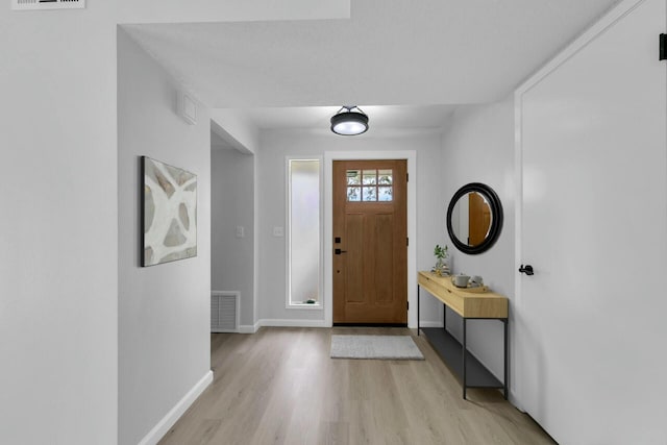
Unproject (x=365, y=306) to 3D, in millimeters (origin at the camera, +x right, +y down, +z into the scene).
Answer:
(413, 1096, 4488)

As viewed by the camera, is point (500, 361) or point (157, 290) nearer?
point (157, 290)

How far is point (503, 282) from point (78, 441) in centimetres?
281

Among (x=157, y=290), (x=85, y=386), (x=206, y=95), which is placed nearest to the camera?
(x=85, y=386)

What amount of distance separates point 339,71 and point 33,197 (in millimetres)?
1789

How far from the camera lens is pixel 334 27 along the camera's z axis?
169 cm

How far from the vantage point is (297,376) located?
296 cm

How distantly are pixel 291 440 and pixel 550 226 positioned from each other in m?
2.01

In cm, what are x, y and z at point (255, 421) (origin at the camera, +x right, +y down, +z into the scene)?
(-51, 131, 228)

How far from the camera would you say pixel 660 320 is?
134 centimetres

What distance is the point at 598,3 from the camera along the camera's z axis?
156 centimetres

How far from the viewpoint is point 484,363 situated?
10.0 ft

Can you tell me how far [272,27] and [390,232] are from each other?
3.17 m

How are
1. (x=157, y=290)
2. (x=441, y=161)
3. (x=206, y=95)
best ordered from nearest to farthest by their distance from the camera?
(x=157, y=290), (x=206, y=95), (x=441, y=161)

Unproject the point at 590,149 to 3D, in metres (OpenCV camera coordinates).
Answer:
(1.28, -0.36, 1.73)

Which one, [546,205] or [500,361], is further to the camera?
[500,361]

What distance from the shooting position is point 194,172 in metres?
2.55

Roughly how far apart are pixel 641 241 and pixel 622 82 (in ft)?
2.29

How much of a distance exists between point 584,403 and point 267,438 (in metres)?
1.76

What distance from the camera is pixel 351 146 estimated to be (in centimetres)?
443

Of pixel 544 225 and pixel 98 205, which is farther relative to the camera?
pixel 544 225

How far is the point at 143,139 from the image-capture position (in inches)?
74.8

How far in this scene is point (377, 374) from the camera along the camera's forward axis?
9.89 feet
